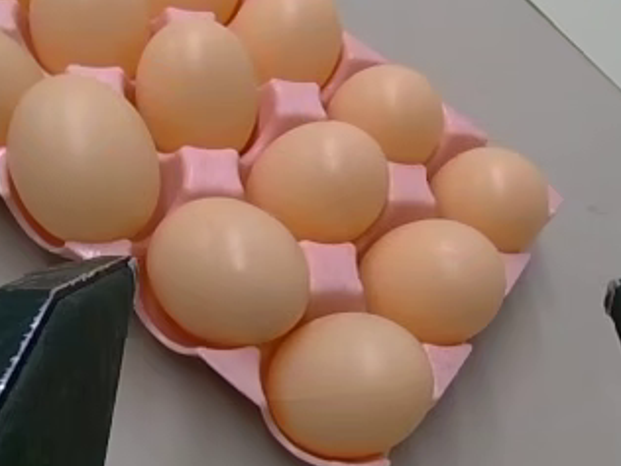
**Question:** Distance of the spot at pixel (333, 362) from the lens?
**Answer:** about 19.8 centimetres

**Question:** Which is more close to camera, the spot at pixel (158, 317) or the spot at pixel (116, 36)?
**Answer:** the spot at pixel (158, 317)

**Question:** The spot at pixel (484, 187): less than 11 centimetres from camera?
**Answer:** no

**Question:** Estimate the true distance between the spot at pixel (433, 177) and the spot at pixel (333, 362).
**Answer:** about 9.8 centimetres

